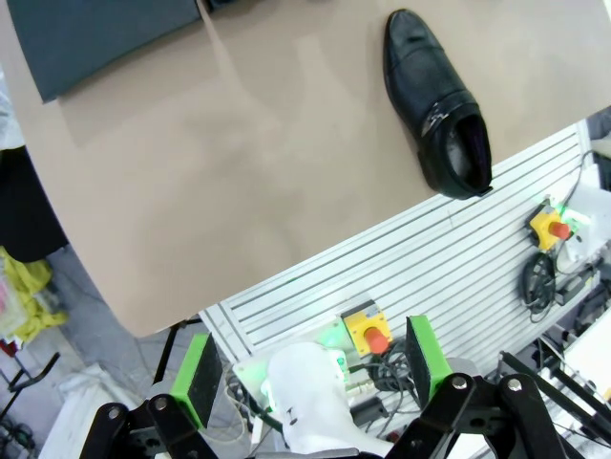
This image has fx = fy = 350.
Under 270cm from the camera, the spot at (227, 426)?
Yes

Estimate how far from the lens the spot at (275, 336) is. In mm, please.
663

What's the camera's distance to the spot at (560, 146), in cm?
68.5

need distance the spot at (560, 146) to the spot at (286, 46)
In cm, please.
71.7

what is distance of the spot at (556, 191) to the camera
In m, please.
0.712

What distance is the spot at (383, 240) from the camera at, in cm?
65.6

